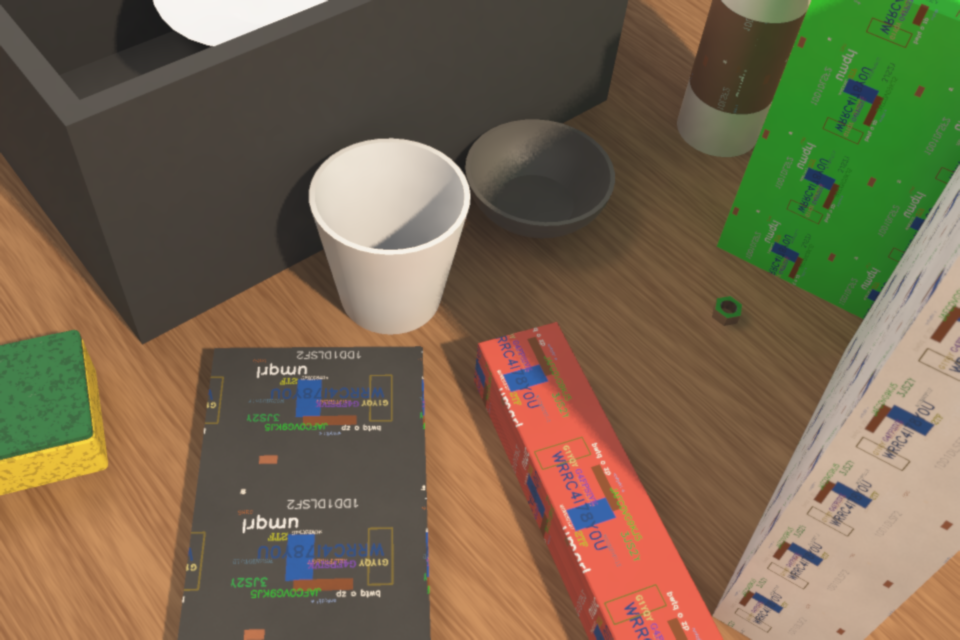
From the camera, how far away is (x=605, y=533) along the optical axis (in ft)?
1.61

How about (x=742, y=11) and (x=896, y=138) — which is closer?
(x=896, y=138)

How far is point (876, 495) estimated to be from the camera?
37.5 cm

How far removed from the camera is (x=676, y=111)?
2.443 ft

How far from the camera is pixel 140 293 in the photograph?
55.7 cm

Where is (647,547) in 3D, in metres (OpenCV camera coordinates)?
(0.082, 0.111, 0.487)

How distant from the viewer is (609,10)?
2.202ft

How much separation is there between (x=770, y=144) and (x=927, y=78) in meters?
0.10

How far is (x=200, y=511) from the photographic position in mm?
505

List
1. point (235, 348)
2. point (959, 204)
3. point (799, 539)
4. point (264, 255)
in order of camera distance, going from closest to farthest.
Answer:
point (959, 204) → point (799, 539) → point (235, 348) → point (264, 255)

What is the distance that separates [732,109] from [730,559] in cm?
31.5

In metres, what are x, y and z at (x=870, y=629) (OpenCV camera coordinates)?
(0.172, 0.136, 0.438)

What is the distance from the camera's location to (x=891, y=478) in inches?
14.34

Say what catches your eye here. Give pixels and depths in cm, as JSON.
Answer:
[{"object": "nut", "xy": [730, 306], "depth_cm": 62.9}]

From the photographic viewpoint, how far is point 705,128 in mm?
704

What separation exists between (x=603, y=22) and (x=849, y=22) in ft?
0.67

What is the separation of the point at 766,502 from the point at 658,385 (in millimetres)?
91

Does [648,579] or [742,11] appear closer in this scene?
[648,579]
